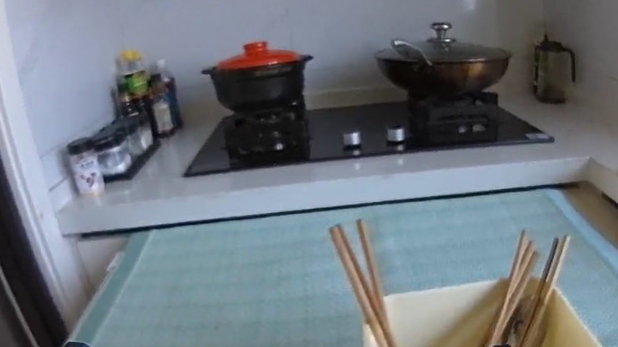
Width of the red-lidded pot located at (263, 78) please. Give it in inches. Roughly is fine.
8 in wide.
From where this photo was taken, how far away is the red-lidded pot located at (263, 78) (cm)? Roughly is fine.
Maybe 92 cm.
